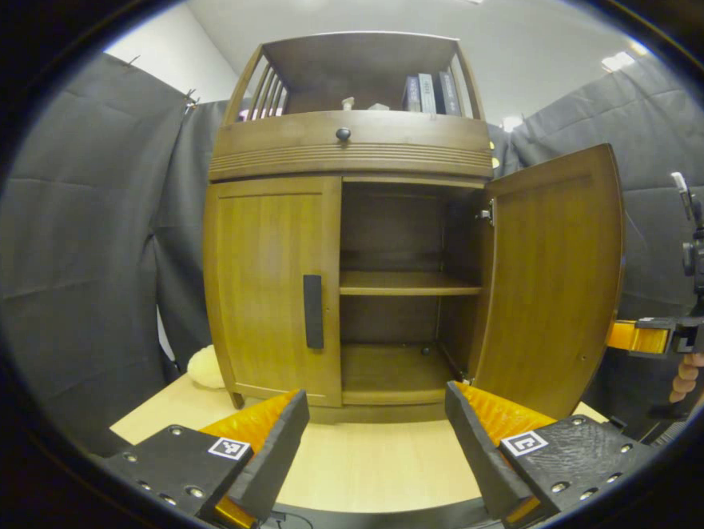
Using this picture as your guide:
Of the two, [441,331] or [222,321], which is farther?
[441,331]

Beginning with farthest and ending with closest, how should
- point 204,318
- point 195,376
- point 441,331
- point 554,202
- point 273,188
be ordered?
point 204,318 > point 441,331 > point 195,376 > point 273,188 > point 554,202

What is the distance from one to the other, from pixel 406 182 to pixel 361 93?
66.3cm

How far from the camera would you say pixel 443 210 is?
0.777m

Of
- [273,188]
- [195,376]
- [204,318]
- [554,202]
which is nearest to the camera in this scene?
[554,202]

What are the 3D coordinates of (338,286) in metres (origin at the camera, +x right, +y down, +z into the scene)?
(-0.025, 0.044, 0.460)

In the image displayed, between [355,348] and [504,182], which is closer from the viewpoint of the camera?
[504,182]

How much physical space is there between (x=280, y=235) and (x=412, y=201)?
49.0 centimetres

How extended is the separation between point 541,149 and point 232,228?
55.06 inches

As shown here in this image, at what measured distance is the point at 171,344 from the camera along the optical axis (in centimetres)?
98.2

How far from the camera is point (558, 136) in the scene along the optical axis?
77.2cm

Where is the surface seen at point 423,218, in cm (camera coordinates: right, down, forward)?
(23.0, -17.0, 78.6)

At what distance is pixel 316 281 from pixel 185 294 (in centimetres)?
90.6

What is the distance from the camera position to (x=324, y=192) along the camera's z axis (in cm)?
44.7

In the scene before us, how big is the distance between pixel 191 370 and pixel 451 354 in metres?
0.761

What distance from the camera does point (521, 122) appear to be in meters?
1.028

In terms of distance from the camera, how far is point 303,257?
1.510 feet

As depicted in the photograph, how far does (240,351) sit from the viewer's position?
49.2 centimetres

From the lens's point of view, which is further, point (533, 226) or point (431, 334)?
point (431, 334)

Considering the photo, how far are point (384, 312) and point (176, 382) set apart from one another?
29.81 inches

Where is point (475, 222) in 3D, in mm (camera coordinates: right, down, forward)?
(256, -98, 480)

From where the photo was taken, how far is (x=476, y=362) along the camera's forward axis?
43.4 cm

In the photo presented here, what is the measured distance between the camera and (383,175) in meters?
0.449
